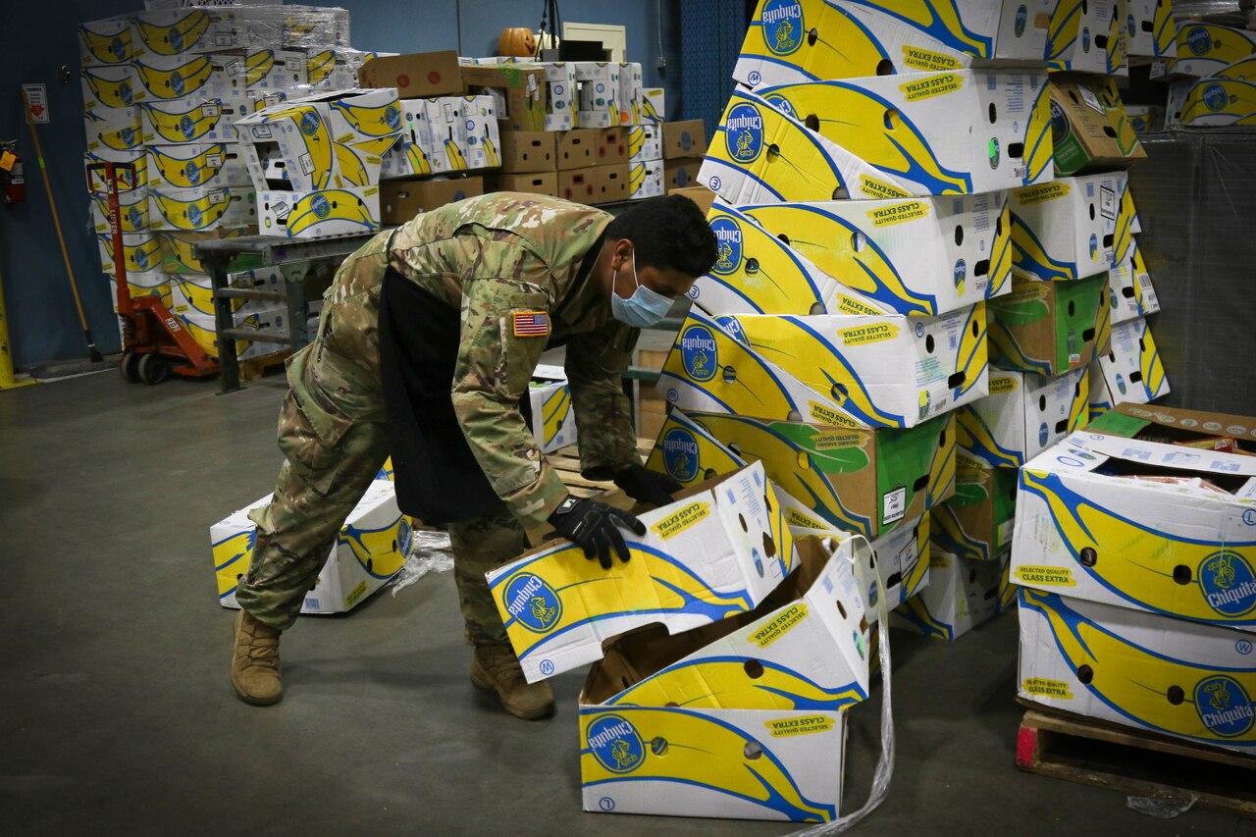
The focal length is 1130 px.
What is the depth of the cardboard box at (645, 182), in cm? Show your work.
Edges: (647, 160), (647, 198)
Physical size ≈ 28.9 cm
Apparent size = 198 − 160 = 38 px
Distance = focal length × physical size ÷ apparent size = 1130 × 28.9 ÷ 38 = 859.4 cm
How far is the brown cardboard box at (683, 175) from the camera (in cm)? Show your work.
Edges: (663, 162), (701, 162)
Physical size ≈ 32.0 cm
Apparent size = 701 − 663 = 38 px
Distance = focal length × physical size ÷ apparent size = 1130 × 32.0 ÷ 38 = 951.6 cm
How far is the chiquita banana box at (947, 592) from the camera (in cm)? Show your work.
Edges: (900, 605), (1009, 605)
Physical size ≈ 30.5 cm
Apparent size = 1009 − 900 = 109 px
Distance = focal length × physical size ÷ apparent size = 1130 × 30.5 ÷ 109 = 316.2 cm
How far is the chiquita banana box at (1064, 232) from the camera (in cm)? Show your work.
Edges: (1011, 223), (1133, 223)
Physical size ≈ 32.8 cm
Apparent size = 1133 − 1011 = 122 px
Distance = focal length × physical size ÷ apparent size = 1130 × 32.8 ÷ 122 = 303.8 cm
